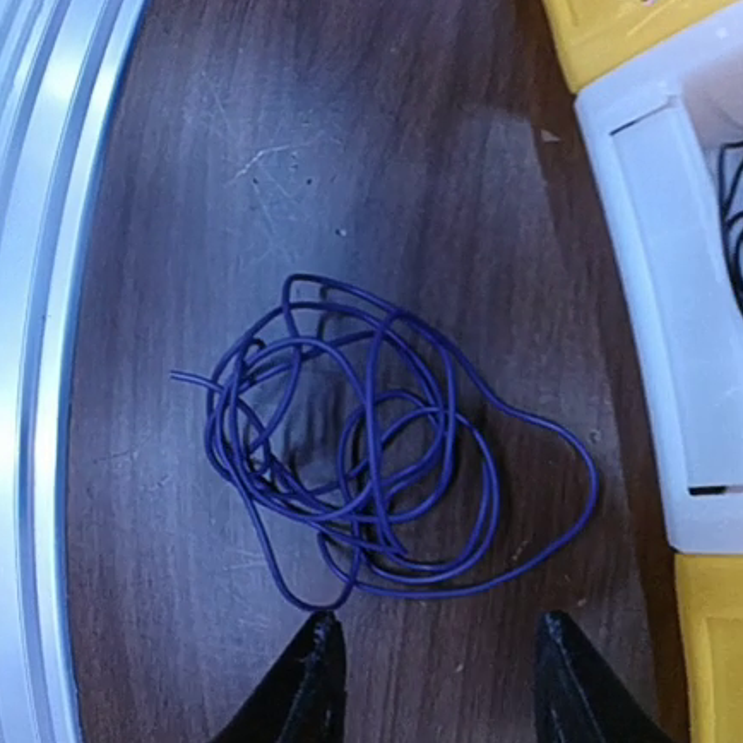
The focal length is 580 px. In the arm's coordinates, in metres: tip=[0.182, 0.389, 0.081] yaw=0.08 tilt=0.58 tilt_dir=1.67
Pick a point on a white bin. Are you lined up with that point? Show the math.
White bin: at (653, 303)
Spot straight below the gripper: (441, 564)
Offset right in the picture ≈ 0.051 m
Offset up in the picture ≈ 0.065 m
Picture right, in the arm's axes = (cos(yaw), sin(yaw)) = (cos(0.08), sin(0.08)) = (0.997, 0.080)
Picture up, in the arm's axes = (-sin(yaw), cos(yaw)) = (-0.080, 0.997)
Move = offset right × picture right + offset up × picture up = 0.051 × (0.997, 0.080) + 0.065 × (-0.080, 0.997) = (0.046, 0.069) m
Goal = tip + move = (0.182, 0.389) + (0.046, 0.069) = (0.228, 0.458) m
Distance to move = √(0.046² + 0.069²) = 0.083 m
Lined up (within 0.02 m)? 0.083 ≥ 0.02, so no
